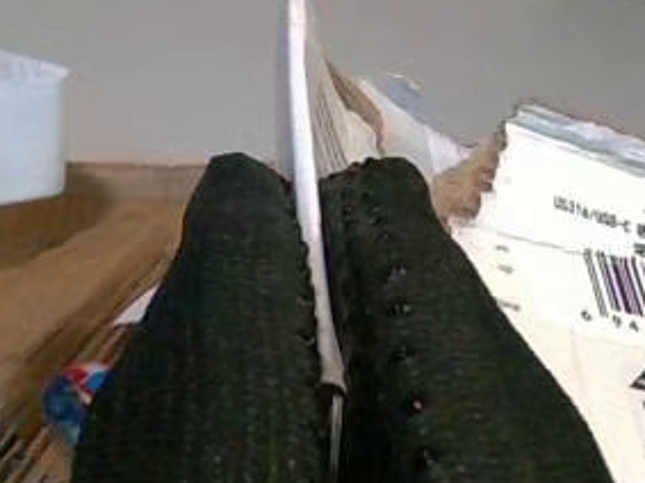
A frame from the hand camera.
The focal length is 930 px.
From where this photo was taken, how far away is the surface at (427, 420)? 6 cm
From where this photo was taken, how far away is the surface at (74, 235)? 25 cm
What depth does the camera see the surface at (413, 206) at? 9 cm
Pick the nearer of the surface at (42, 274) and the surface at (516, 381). The surface at (516, 381)
